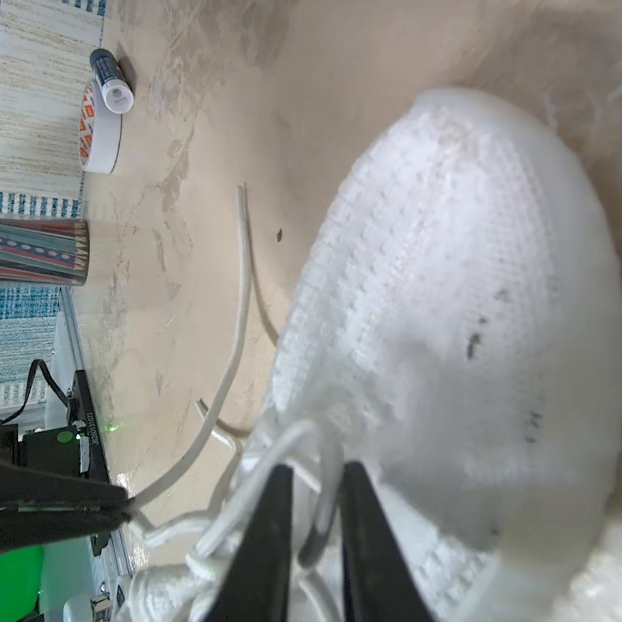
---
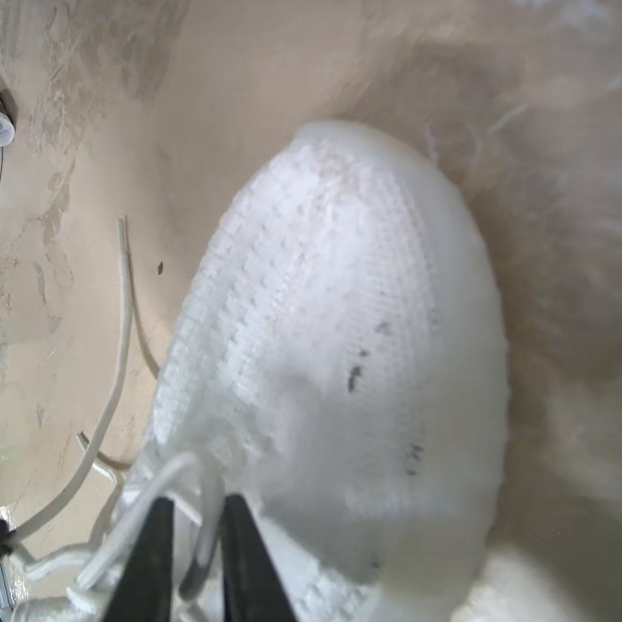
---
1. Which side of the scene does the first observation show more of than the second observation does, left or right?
left
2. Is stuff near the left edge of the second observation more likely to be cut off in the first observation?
no
